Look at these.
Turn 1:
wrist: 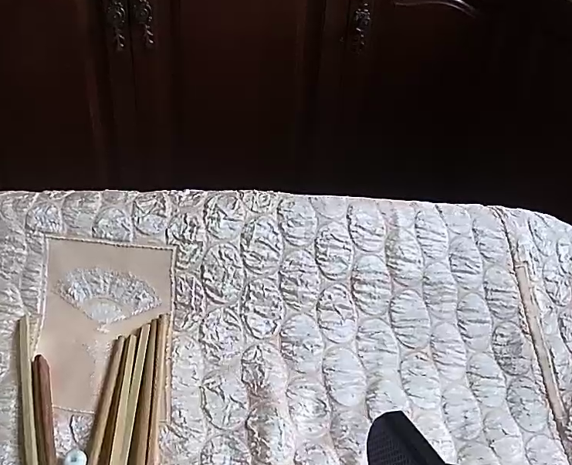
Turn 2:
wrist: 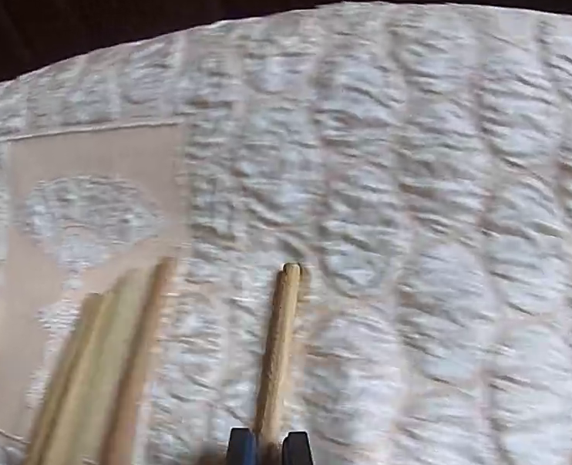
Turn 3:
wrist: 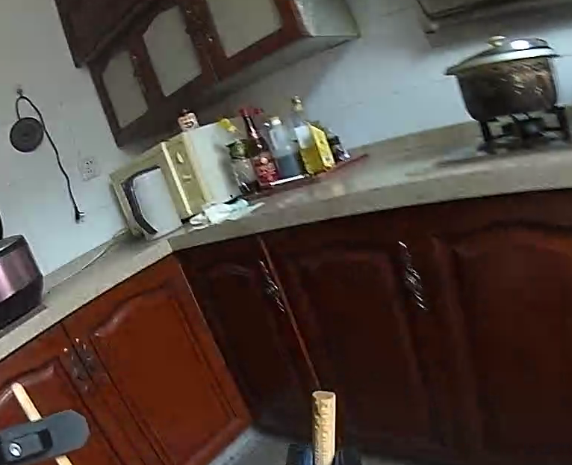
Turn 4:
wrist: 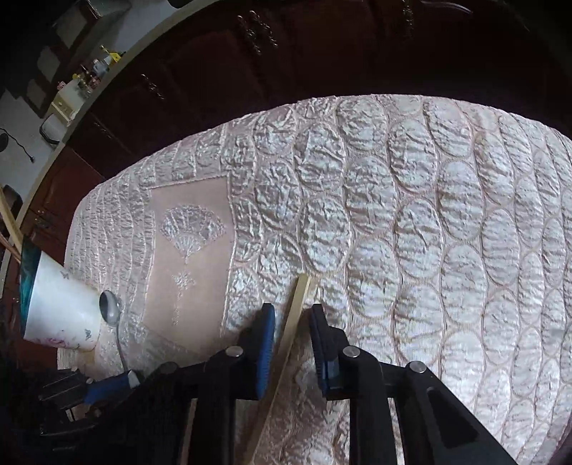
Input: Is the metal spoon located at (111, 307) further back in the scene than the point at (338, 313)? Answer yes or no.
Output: Yes
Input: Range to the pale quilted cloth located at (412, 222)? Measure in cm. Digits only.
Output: 10.9
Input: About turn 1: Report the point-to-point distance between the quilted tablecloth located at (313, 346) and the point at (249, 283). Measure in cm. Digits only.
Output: 6.6
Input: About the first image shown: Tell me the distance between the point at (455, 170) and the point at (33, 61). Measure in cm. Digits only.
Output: 94.5
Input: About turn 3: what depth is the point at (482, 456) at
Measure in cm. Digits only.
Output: 97.5
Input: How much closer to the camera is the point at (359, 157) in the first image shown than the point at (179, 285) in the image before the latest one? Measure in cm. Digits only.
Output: 39.4
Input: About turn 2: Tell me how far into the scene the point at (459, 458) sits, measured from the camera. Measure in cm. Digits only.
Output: 11.3
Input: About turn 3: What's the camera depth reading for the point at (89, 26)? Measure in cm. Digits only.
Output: 167.4
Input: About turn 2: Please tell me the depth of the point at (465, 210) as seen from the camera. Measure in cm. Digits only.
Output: 14.7
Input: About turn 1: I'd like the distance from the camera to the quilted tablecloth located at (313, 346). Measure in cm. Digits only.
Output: 33.1
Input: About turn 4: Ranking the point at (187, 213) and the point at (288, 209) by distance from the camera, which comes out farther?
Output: point at (187, 213)
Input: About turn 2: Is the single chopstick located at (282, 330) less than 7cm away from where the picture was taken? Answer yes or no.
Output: No
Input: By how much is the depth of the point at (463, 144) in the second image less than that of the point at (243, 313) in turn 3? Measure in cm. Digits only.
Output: 119.1
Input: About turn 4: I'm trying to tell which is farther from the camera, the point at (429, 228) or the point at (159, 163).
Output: point at (159, 163)
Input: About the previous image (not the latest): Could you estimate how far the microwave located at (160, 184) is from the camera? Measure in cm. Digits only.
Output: 152.3
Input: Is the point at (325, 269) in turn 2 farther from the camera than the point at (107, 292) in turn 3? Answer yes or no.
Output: No
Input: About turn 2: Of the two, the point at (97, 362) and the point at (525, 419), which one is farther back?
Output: point at (97, 362)
